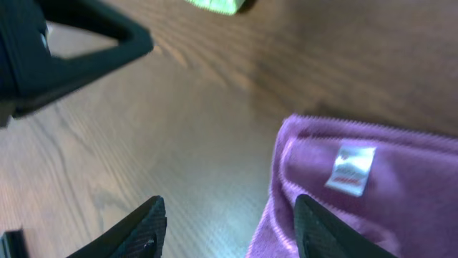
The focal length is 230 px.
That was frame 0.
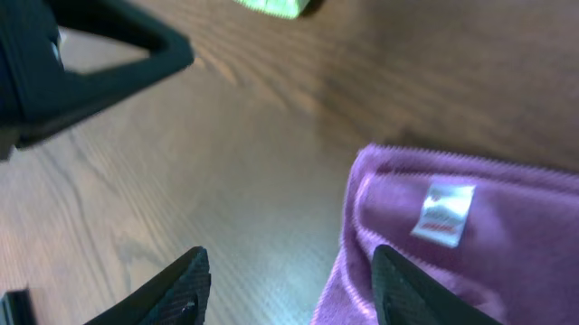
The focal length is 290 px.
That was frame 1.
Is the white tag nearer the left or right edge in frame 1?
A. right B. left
A.
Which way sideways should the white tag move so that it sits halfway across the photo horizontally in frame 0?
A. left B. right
A.
